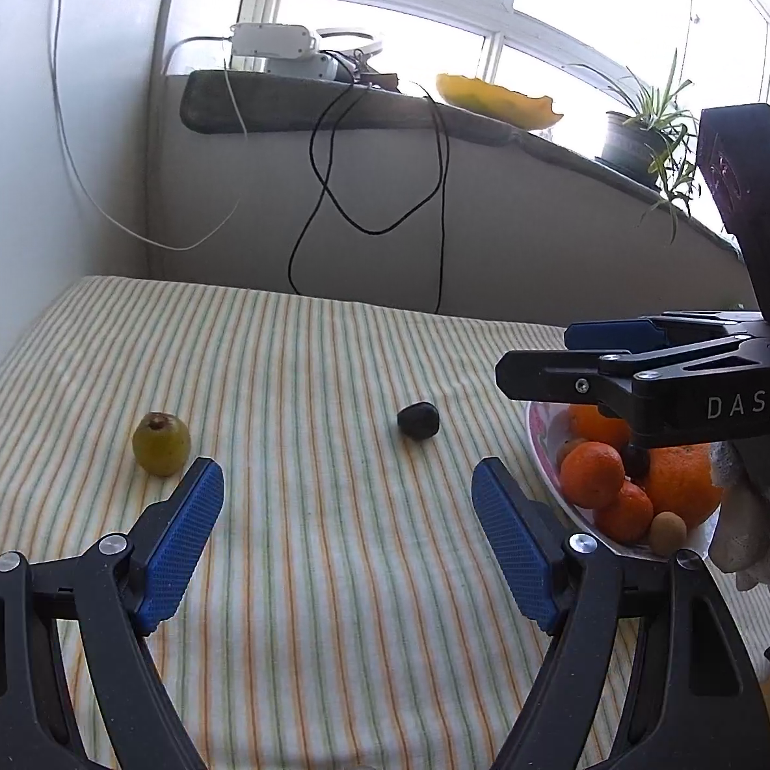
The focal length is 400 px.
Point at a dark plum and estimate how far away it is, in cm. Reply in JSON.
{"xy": [418, 421], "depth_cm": 23.5}
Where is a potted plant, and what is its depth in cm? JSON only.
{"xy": [642, 133], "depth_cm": 43.9}
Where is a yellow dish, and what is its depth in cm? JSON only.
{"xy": [496, 101], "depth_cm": 44.7}
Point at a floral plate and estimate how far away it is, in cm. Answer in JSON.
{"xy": [542, 439], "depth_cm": 22.8}
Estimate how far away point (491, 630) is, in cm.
14.7
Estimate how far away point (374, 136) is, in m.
0.432
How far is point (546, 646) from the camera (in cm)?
13.9
